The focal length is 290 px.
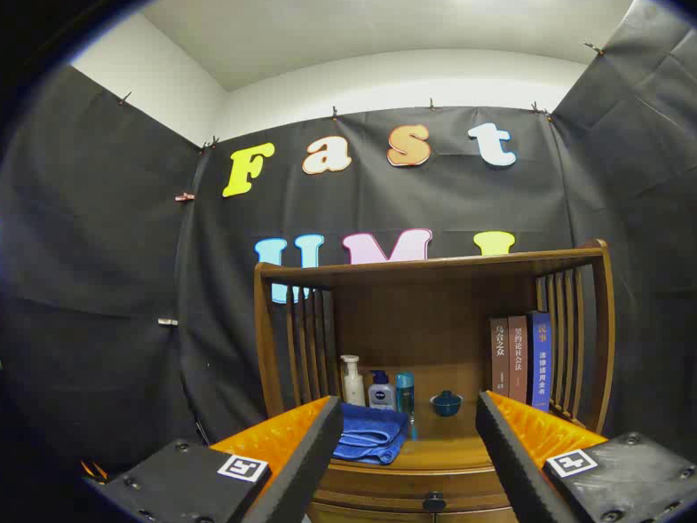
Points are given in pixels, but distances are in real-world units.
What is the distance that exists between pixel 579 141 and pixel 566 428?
151.1cm

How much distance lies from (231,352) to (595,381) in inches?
50.97

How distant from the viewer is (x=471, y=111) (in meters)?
1.261

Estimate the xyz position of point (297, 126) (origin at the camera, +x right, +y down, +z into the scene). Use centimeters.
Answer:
(-32.0, -85.0, 144.0)

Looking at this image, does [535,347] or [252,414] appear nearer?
[535,347]

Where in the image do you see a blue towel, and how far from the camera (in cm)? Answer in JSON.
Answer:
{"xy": [369, 434], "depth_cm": 41.1}

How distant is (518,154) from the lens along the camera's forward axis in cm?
113.0

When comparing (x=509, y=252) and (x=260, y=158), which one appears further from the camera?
(x=260, y=158)

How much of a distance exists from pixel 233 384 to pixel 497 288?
1.171m

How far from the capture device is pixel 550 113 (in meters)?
1.132

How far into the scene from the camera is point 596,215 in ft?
2.818

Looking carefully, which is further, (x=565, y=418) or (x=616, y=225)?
(x=616, y=225)

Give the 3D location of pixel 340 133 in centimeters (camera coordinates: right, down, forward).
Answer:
(-6.9, -74.3, 135.3)

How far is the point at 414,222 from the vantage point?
1147 mm

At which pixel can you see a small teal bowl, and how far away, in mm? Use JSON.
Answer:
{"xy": [446, 402], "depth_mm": 544}

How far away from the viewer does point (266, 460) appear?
75 mm

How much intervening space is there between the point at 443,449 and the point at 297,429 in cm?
45.4

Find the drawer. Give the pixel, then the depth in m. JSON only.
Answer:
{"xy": [409, 482], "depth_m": 0.324}

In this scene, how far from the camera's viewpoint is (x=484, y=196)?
1.110 metres

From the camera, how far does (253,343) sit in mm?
1142
